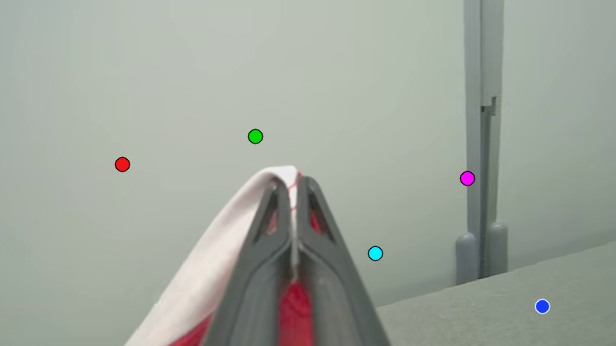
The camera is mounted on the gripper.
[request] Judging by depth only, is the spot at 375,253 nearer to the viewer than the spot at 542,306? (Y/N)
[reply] N
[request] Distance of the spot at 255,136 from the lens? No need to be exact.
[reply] approx. 0.54 metres
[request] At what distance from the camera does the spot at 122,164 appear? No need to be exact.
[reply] approx. 0.52 metres
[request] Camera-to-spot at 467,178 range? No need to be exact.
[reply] approx. 0.63 metres
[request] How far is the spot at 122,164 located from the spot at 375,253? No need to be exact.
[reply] approx. 0.44 metres
